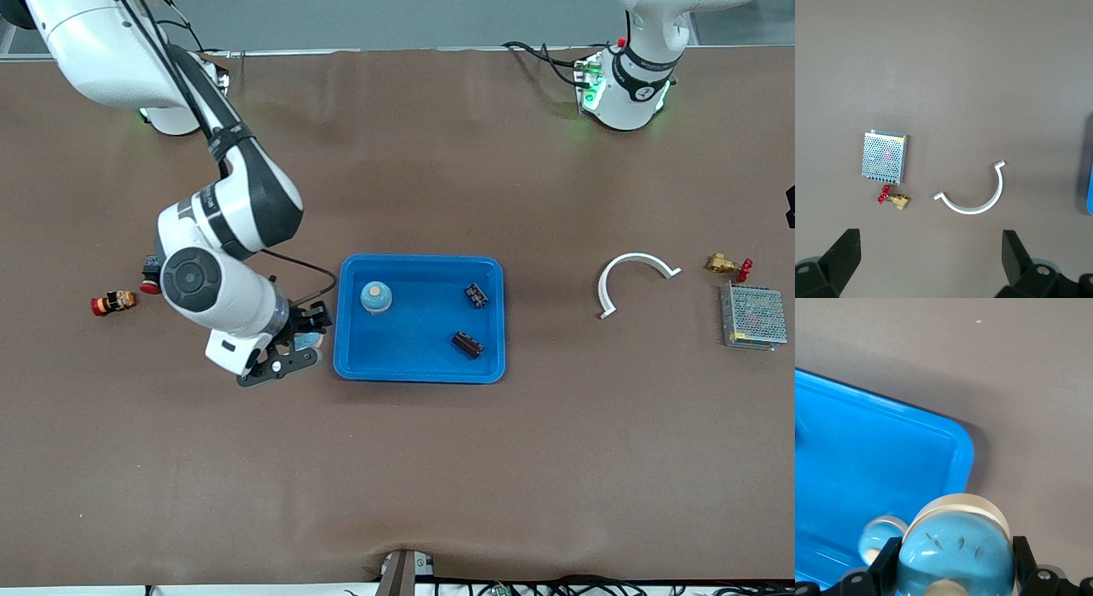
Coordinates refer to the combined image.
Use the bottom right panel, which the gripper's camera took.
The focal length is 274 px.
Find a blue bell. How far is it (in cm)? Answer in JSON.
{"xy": [957, 563], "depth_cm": 11.3}
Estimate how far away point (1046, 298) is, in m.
0.269
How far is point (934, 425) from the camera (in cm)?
28.0
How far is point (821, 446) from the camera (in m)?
0.343
